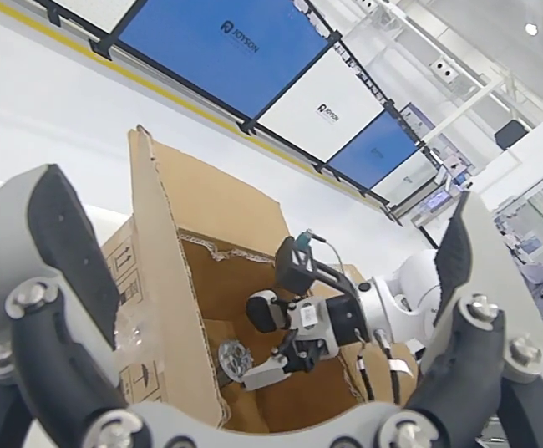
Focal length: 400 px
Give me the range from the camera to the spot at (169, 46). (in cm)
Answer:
250.1cm
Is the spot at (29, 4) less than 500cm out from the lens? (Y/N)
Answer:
Y
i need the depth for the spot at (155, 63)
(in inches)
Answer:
100.7in
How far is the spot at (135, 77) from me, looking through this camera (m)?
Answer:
2.461m
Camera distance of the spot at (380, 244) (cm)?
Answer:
458.0cm
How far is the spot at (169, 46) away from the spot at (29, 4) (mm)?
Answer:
833mm
